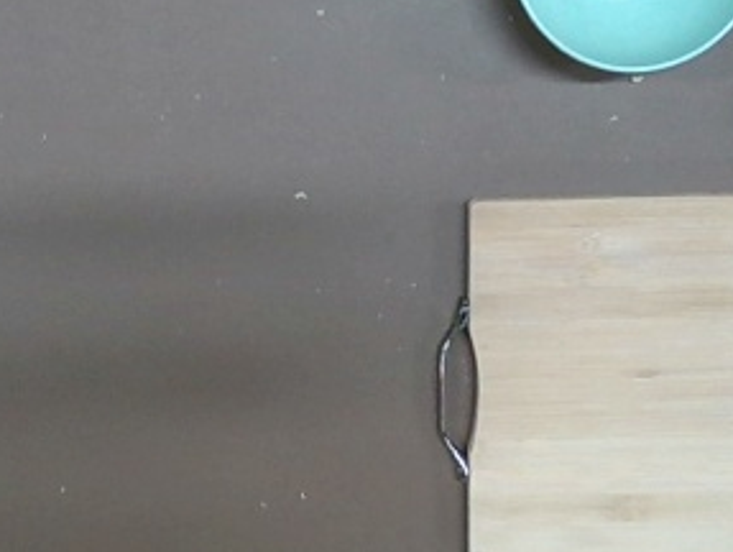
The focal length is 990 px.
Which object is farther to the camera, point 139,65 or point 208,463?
point 208,463

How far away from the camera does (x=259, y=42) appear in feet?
1.89

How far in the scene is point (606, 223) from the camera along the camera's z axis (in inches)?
23.30

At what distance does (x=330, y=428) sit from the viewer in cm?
62.4

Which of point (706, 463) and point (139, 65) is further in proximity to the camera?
point (706, 463)

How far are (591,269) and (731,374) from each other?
0.11 meters

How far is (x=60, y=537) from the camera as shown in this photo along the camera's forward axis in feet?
2.10

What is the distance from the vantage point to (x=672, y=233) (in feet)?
1.94

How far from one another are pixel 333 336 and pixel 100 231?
15.6 cm

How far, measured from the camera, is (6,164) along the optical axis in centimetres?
59.0

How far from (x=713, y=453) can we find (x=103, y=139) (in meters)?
0.42

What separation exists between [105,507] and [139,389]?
0.275 ft

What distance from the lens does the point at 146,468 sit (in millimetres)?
630

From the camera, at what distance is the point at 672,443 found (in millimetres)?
618

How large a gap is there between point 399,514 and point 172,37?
0.33 m

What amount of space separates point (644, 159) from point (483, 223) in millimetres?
102

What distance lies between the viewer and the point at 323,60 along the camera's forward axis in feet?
1.90

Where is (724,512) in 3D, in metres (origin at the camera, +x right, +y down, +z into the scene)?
(0.222, 0.147, 0.627)

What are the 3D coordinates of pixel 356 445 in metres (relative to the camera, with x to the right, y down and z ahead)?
(-0.007, 0.107, 0.626)

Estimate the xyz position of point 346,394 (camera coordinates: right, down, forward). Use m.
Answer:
(-0.013, 0.074, 0.620)
